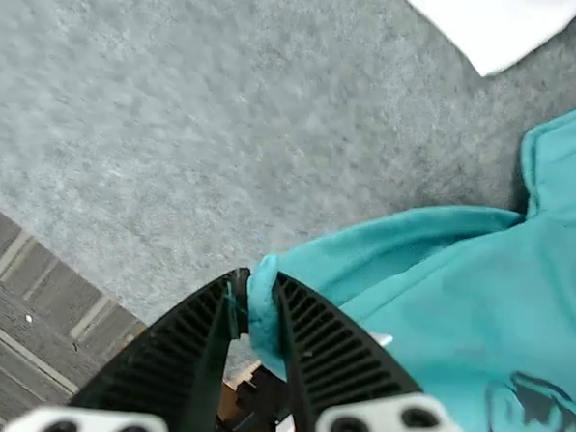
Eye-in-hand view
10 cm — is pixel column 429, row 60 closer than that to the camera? nope
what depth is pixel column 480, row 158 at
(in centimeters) 22.8
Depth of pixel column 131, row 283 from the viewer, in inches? 10.5
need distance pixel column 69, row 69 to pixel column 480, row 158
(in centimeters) 22.3
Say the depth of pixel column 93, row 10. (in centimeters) 22.1
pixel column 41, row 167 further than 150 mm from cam yep
